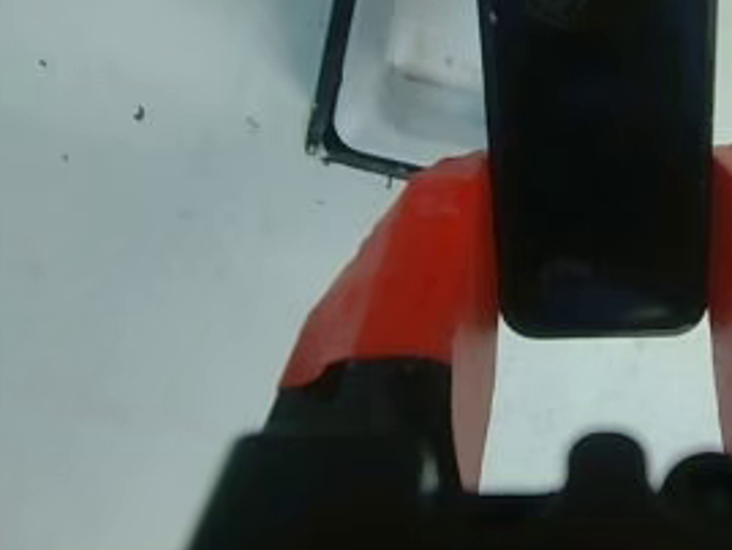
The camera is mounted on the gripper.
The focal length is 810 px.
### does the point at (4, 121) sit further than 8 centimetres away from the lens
Yes

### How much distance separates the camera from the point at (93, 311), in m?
0.193 metres

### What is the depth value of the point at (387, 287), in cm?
8.9 centimetres

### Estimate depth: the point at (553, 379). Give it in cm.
19.3 centimetres

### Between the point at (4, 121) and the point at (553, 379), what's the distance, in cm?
12.4 centimetres

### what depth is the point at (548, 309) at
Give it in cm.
11.5 centimetres

